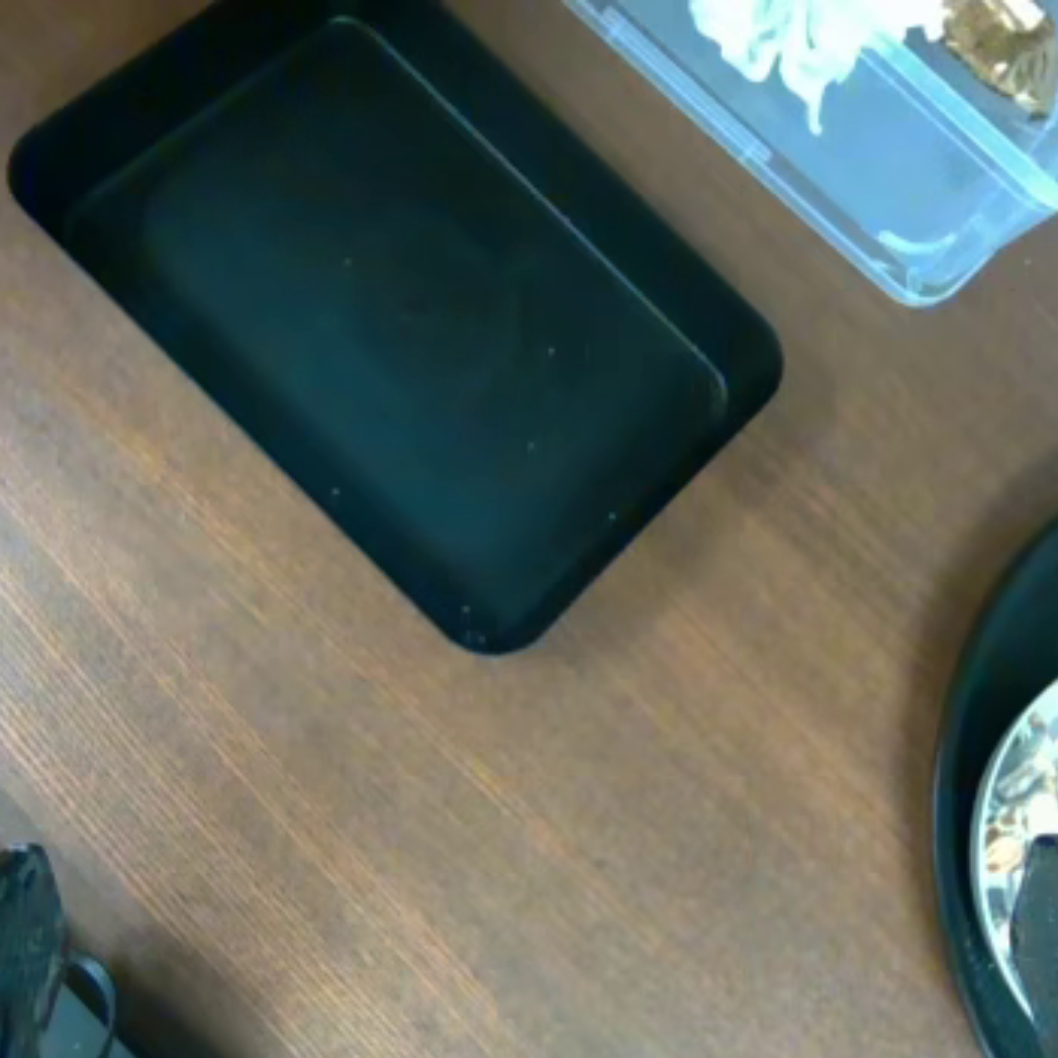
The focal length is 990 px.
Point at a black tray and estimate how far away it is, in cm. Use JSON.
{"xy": [474, 347], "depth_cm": 42.7}
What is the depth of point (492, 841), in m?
0.390
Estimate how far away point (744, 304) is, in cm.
42.6
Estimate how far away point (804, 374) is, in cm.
45.6
